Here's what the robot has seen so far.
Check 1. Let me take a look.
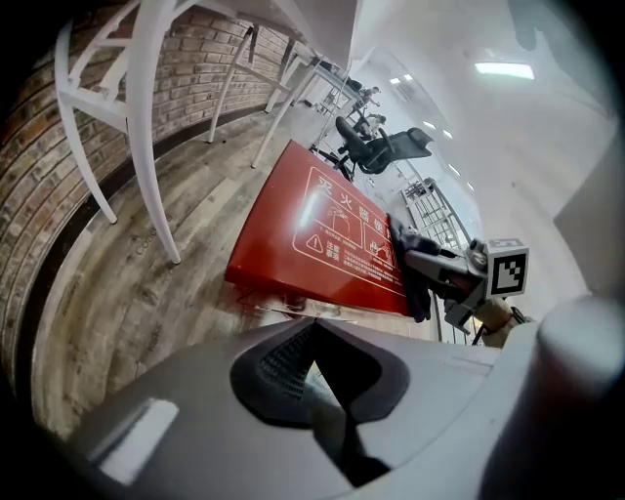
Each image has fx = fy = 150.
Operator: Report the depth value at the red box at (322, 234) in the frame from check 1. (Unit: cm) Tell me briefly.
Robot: Depth: 14.8 centimeters.
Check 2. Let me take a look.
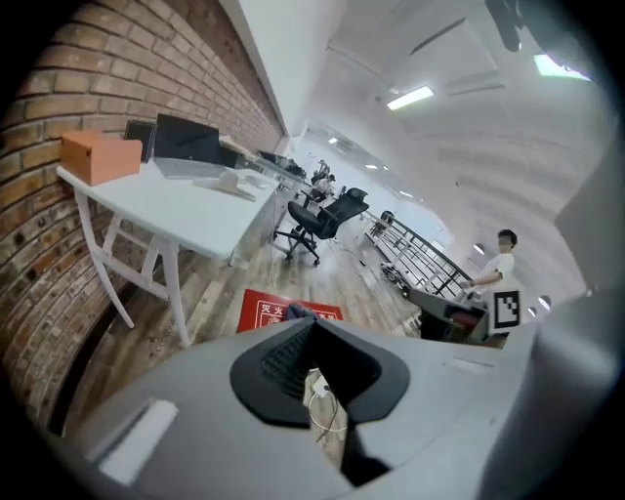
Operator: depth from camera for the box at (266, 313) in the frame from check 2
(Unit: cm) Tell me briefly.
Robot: That's 38.6 centimeters.
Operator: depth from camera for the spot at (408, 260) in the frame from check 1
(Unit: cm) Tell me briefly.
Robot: Its depth is about 21.7 centimeters.
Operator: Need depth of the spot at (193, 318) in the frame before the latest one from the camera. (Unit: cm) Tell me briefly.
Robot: Maybe 41.0 centimeters.
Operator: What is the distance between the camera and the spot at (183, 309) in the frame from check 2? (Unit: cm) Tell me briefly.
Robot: Roughly 66.4 centimeters from the viewpoint.
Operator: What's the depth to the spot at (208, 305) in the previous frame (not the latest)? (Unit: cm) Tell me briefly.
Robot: It's about 46.0 centimeters away.
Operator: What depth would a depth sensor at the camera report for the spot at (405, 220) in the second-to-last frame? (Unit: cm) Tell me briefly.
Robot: It's roughly 287.0 centimeters from the lens.
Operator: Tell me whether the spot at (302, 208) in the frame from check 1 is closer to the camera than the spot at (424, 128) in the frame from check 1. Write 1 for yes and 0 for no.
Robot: 1
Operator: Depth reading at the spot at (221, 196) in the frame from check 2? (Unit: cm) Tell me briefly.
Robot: It's about 33.4 centimeters away.
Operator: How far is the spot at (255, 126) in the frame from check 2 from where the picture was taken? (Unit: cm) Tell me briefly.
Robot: I'd say 138.1 centimeters.
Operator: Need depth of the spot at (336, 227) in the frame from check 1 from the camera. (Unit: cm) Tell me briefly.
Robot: 16.6 centimeters, roughly.
